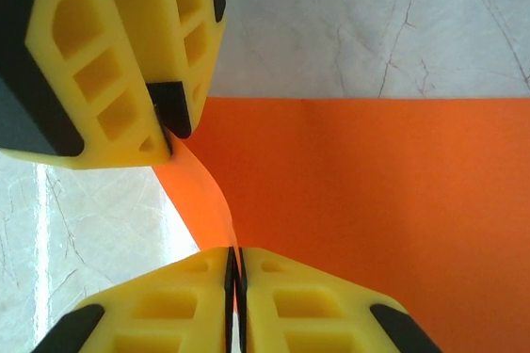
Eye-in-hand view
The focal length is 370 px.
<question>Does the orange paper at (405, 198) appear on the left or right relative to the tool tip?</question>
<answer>Right.</answer>
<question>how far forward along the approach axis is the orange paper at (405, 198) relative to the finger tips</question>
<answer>30 mm.</answer>
